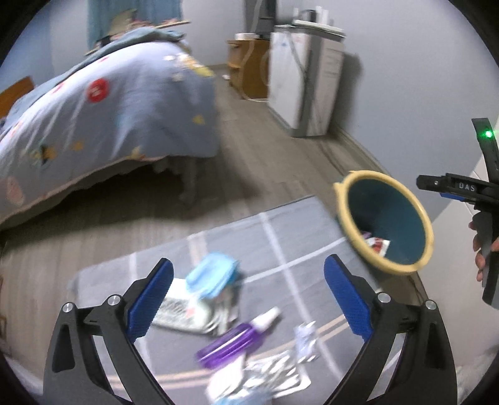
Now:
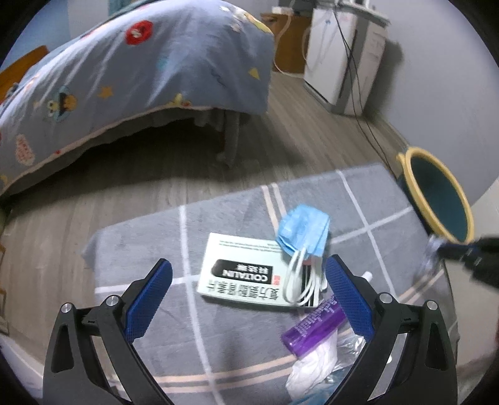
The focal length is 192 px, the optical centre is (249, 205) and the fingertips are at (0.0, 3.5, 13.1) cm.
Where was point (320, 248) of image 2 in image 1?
[216, 291]
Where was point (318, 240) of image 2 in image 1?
[216, 284]
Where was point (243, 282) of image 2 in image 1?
[167, 312]
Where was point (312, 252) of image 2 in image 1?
[207, 294]
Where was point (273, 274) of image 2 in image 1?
[188, 307]
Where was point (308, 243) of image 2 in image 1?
[206, 287]
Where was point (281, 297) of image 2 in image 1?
[193, 325]
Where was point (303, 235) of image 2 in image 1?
[206, 280]
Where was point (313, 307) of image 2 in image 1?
[218, 335]
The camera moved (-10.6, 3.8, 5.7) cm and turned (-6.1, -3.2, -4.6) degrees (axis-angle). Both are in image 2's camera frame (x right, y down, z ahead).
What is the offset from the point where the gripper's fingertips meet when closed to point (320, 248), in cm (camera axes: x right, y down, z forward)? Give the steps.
Match in image 1: (216, 291)
Lens distortion: too large to triangulate
Depth by eye ≈ 17.7 cm
Right of the camera ≈ 7.0 cm
Down from the camera ≈ 4.2 cm
Offset = (right, down, depth) - fingertips = (7.0, 4.2, 17.7) - (0.0, 3.5, 13.1) = (7.0, 0.7, 4.6) cm
Would the fingertips close on that exact spot? no
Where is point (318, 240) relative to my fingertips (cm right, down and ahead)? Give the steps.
Match in image 1: (216, 284)
Lens distortion: too large to triangulate
Depth by eye ≈ 18.6 cm
Right of the camera ≈ 7.0 cm
Down from the camera ≈ 3.5 cm
Offset = (right, down, depth) - fingertips = (7.0, 3.5, 18.6) - (0.0, 3.5, 13.1) = (7.0, 0.0, 5.5) cm
Would the fingertips close on that exact spot? no
